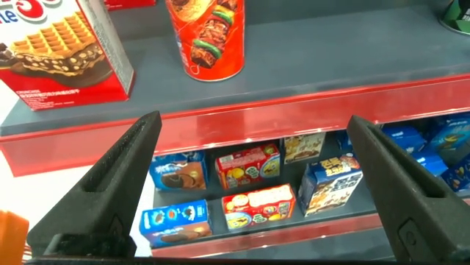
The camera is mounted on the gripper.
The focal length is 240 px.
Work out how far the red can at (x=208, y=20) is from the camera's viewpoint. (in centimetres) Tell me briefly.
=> From the lens, the red can at (x=208, y=20) is about 20.4 centimetres away.
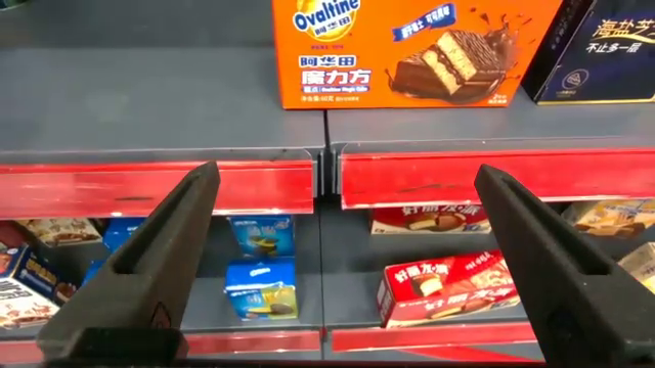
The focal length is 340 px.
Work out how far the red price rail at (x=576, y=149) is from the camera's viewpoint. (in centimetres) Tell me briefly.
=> From the lens, the red price rail at (x=576, y=149) is about 23.3 centimetres away.
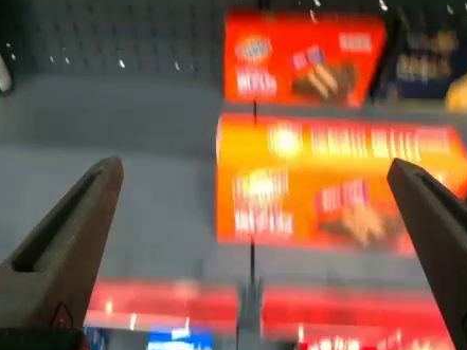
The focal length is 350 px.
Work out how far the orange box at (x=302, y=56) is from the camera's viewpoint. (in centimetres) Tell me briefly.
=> From the lens, the orange box at (x=302, y=56) is about 41.1 centimetres away.
